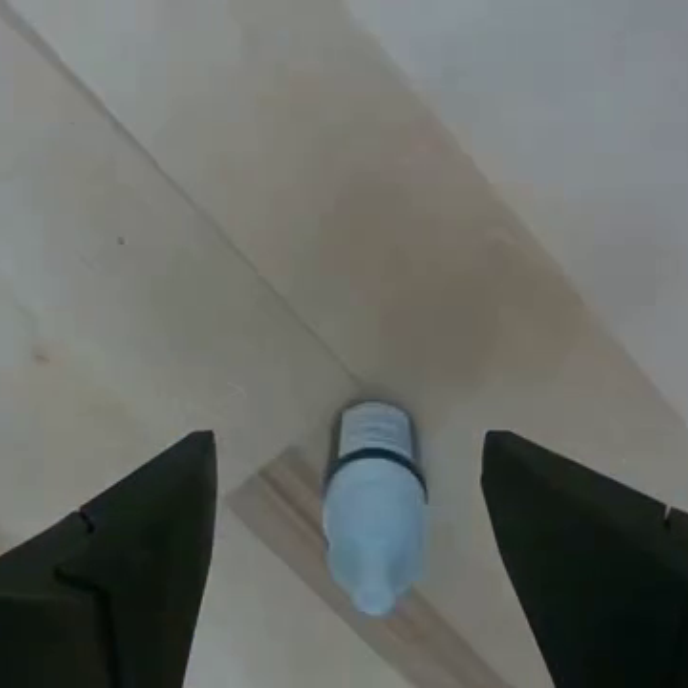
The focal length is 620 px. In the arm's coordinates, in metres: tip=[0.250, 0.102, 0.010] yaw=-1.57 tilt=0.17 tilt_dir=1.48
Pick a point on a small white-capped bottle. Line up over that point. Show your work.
Small white-capped bottle: at (375, 476)
Going straight down, the gripper lands at: (351, 441)
Error right in the image ≈ 0.005 m
Error up in the image ≈ -0.004 m
Image right, in the arm's axes = (cos(yaw), sin(yaw)) = (cos(-1.57), sin(-1.57)) = (0.001, -1.000)
Image up, in the arm's axes = (-sin(yaw), cos(yaw)) = (1.000, 0.001)
Move = error right × image right + error up × image up = 0.005 × (0.001, -1.000) + (-0.004) × (1.000, 0.001) = (-0.004, -0.005) m
New position = tip + move = (0.250, 0.102) + (-0.004, -0.005) = (0.246, 0.097) m
Distance to move = √((-0.004)² + (-0.005)²) = 0.006 m
Lined up to begin with (within 0.02 m)? 0.006 < 0.02, so yes
